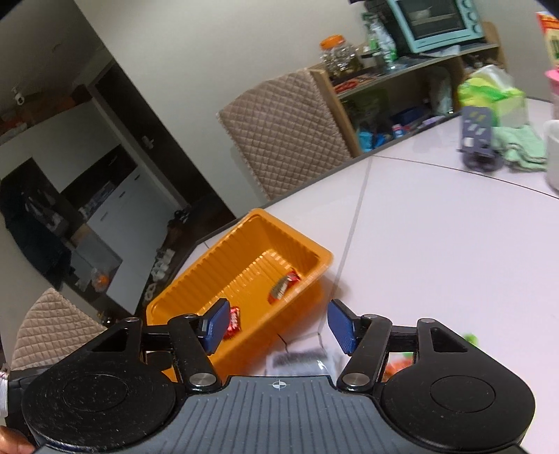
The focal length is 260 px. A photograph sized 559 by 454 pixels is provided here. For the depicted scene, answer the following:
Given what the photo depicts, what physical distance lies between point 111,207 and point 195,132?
1.501 metres

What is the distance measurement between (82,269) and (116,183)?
40.05 inches

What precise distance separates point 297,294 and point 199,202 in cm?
308.6

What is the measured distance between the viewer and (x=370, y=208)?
0.406 m

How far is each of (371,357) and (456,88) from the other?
49.41 inches

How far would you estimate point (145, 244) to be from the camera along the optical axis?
94.41 inches

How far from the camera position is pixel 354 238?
379 mm

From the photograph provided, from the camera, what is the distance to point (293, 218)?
0.499m

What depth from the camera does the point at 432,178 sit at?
0.374m

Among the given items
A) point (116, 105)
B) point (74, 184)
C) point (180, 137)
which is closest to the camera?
point (180, 137)

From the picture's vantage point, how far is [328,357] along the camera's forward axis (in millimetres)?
248

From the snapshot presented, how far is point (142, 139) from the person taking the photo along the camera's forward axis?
2.656 m

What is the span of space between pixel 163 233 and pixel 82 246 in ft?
3.234

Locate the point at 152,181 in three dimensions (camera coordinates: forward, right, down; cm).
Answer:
(281.6, -153.5, -71.2)

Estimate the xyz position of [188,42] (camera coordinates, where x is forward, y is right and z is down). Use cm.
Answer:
(92.2, -43.9, -95.0)

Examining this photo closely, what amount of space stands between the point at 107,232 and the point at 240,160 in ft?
5.006

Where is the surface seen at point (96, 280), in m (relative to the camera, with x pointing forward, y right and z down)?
(1.859, -1.611, 0.347)

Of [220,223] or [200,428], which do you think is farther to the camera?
[220,223]

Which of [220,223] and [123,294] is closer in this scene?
[123,294]

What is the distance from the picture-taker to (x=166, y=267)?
7.608 ft

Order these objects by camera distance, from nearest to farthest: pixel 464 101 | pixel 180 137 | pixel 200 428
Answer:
pixel 200 428, pixel 464 101, pixel 180 137

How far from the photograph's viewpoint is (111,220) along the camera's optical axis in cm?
207.3

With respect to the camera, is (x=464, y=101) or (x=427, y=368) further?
(x=464, y=101)
